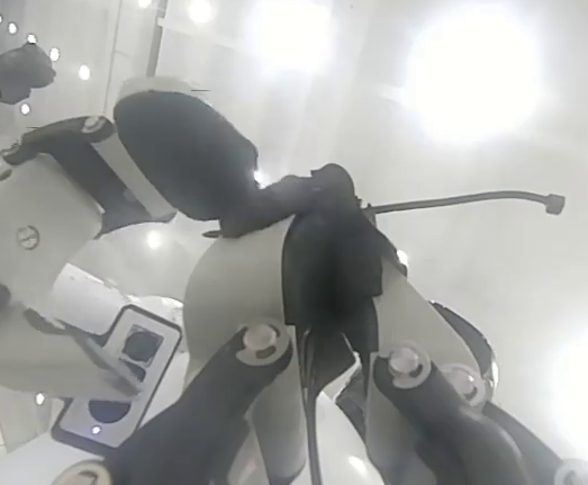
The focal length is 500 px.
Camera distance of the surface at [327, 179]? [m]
Roughly 0.14 m.

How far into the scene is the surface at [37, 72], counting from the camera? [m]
Roughly 2.50 m.

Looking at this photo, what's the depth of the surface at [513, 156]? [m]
Roughly 2.73 m.

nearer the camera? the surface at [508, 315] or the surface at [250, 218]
The surface at [250, 218].

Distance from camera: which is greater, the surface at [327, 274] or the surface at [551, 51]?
The surface at [551, 51].

